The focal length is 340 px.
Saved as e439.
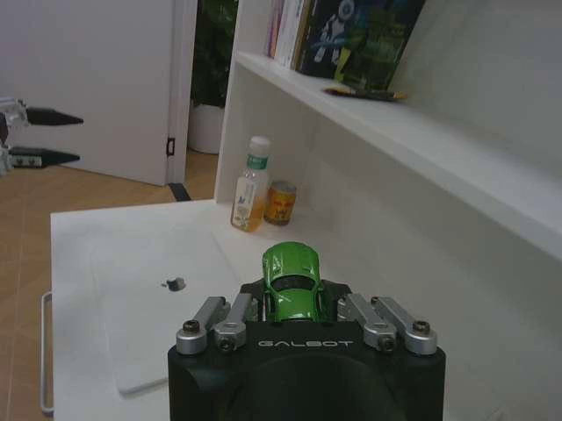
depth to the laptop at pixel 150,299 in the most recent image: 0.53 m
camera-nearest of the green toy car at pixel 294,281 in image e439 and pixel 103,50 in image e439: The green toy car at pixel 294,281 in image e439
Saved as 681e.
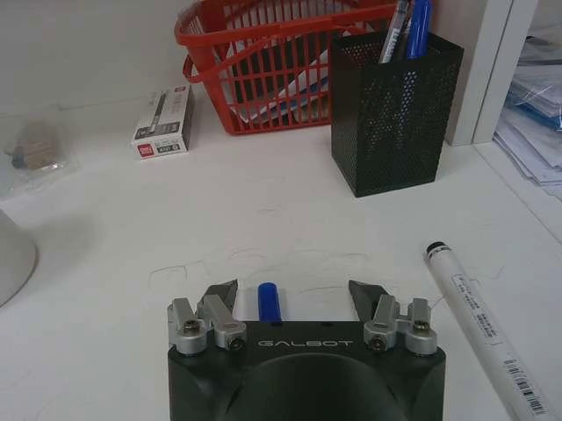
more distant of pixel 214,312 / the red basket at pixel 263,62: The red basket at pixel 263,62
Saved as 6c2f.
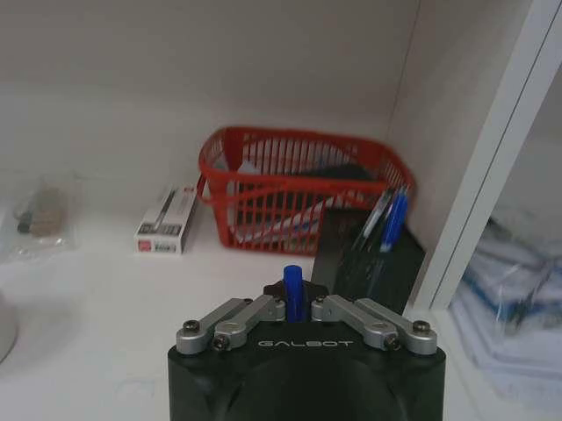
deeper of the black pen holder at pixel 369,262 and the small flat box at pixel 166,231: The small flat box
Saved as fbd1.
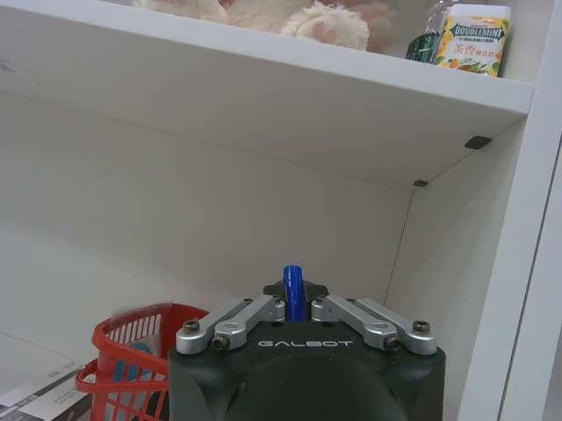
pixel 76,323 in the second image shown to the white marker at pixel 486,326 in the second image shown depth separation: 0.05 m
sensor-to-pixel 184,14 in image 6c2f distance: 0.45 m
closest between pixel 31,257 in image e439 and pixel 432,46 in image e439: Pixel 432,46 in image e439
